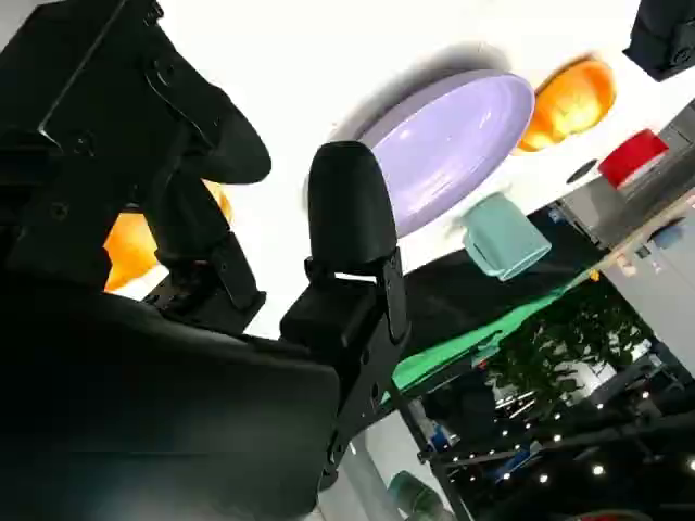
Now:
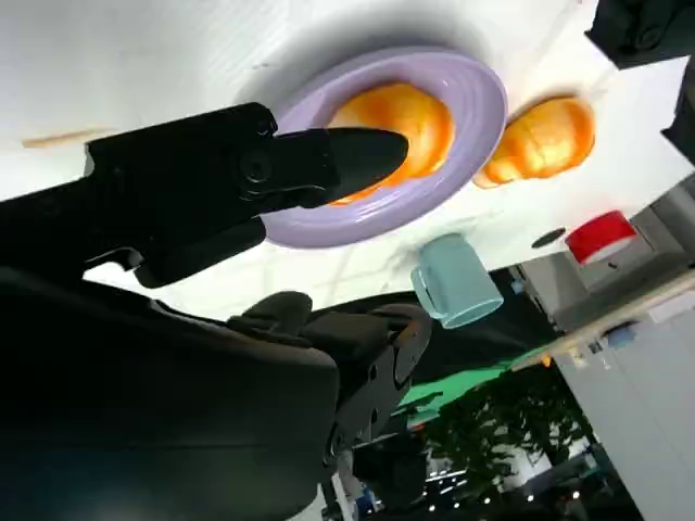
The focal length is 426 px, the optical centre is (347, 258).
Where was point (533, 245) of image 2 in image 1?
[568, 181]
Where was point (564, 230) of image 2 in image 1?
[596, 160]
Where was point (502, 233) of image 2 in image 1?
[537, 181]
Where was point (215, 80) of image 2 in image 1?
[300, 147]
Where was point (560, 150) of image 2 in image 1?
[586, 112]
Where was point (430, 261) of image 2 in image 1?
[476, 222]
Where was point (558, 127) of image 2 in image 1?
[581, 94]
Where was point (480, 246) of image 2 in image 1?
[517, 196]
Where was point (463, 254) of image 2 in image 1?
[504, 209]
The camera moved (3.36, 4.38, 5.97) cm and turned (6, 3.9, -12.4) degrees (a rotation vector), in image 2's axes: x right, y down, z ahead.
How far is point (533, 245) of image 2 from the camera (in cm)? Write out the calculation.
In image 1: (568, 181)
Lens distortion: small
Corrected for the turn = (568, 181) rotated by (-6, -3.9, 12.4) degrees = (537, 272)
Parallax in y = 272 - 245 = 27 px
Pixels from centre = 272 - 258 = 14 px
Depth = (focal length × move down - pixels from centre × move ahead) / parallax = (426 × 4.38 - 14 × 5.97) / 27 = (1865.88 - 83.58) / 27 = 1782.3 / 27 = 66.0 cm
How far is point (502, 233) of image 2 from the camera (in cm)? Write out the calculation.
In image 1: (537, 181)
Lens distortion: small
Corrected for the turn = (537, 181) rotated by (-6, -3.9, 12.4) degrees = (509, 265)
Parallax in y = 265 - 233 = 32 px
Pixels from centre = 265 - 258 = 7 px
Depth = (focal length × move down - pixels from centre × move ahead) / parallax = (426 × 4.38 - 7 × 5.97) / 32 = (1865.88 - 41.79) / 32 = 1824.09 / 32 = 57.0 cm
